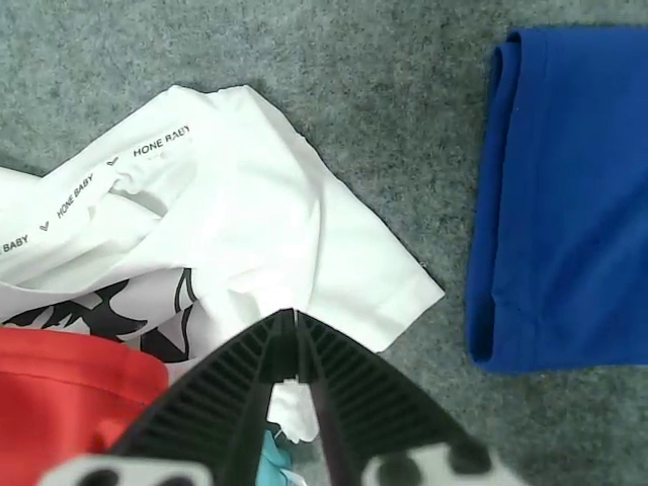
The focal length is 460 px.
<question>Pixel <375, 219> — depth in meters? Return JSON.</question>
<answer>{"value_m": 0.214}</answer>
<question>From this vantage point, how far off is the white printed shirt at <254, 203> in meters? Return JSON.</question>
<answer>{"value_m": 0.205}</answer>
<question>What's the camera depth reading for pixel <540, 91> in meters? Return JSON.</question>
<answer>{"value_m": 0.199}</answer>
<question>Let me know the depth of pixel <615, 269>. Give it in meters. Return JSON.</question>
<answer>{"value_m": 0.203}</answer>
